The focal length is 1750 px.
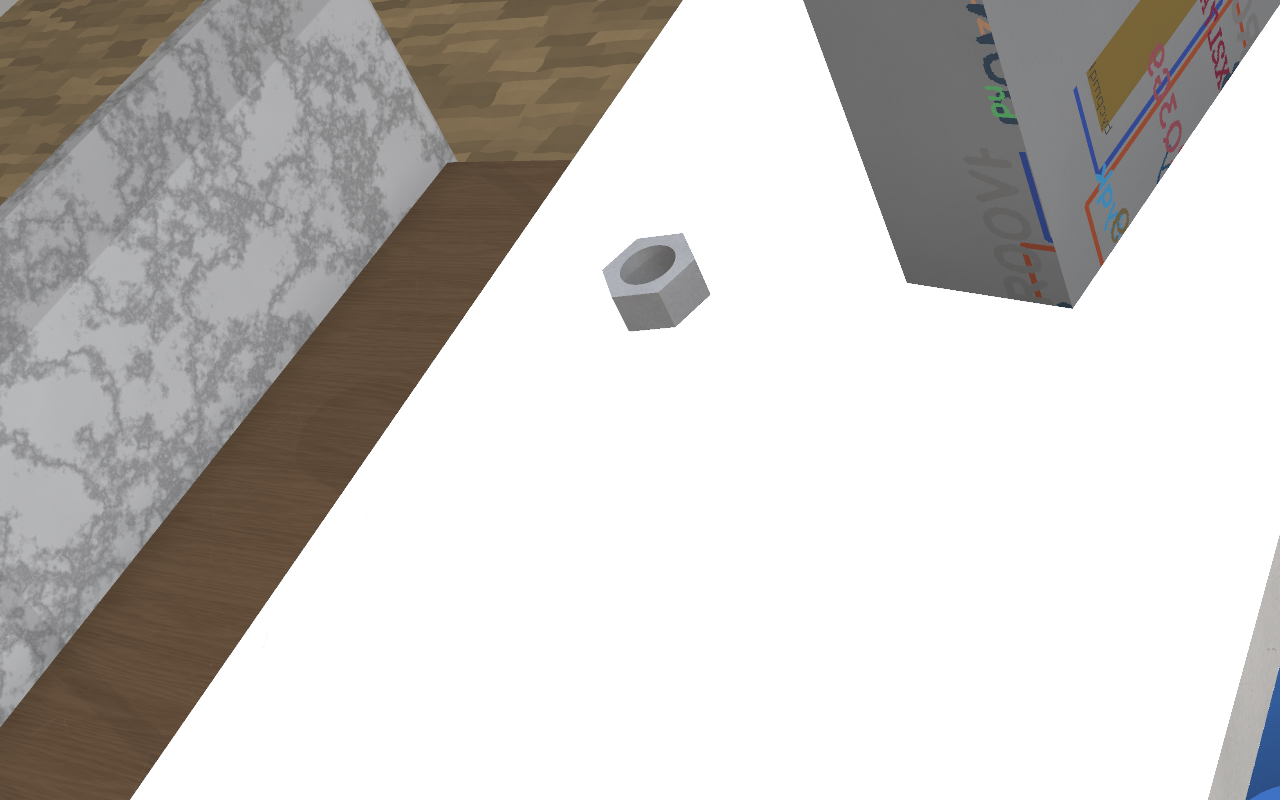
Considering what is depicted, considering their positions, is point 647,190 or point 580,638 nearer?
point 580,638

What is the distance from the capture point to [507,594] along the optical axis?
0.330m

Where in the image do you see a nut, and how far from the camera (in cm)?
[656, 282], 36.8 cm

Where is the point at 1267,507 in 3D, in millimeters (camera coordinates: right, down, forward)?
(99, 17, 278)

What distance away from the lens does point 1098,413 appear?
307mm

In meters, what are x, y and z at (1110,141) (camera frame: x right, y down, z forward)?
(0.088, -0.048, 0.327)

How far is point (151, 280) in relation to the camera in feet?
4.556

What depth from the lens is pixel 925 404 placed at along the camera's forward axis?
32.5 cm

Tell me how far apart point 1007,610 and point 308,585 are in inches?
5.72

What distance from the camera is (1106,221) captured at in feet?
1.087

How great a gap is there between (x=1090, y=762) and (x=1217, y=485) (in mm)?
56

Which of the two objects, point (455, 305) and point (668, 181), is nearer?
point (668, 181)

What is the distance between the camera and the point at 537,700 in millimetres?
308

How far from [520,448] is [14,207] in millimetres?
1030

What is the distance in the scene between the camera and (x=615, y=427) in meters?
0.354

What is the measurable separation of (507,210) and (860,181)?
1196 millimetres

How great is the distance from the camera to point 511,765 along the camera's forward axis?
0.980 ft

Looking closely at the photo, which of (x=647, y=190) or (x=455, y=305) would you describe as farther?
(x=455, y=305)
